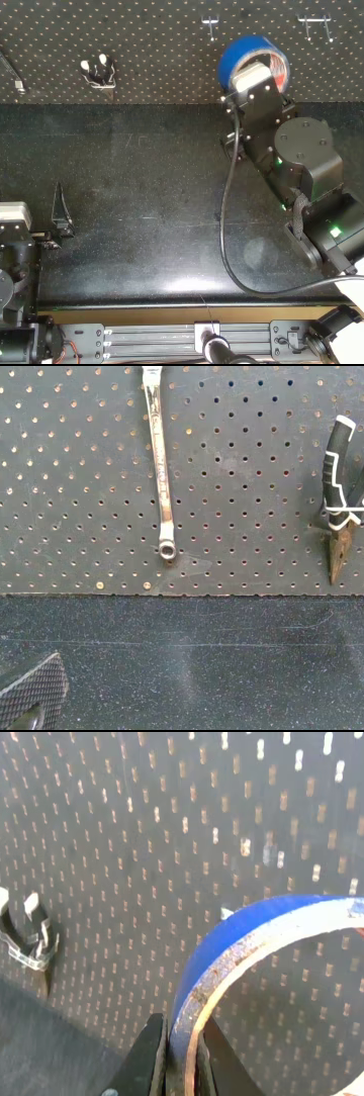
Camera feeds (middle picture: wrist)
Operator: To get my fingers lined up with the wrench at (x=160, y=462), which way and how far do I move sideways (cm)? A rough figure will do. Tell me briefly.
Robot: From here, 7 cm to the left.
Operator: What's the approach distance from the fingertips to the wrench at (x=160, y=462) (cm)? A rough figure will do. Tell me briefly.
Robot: Something like 24 cm.
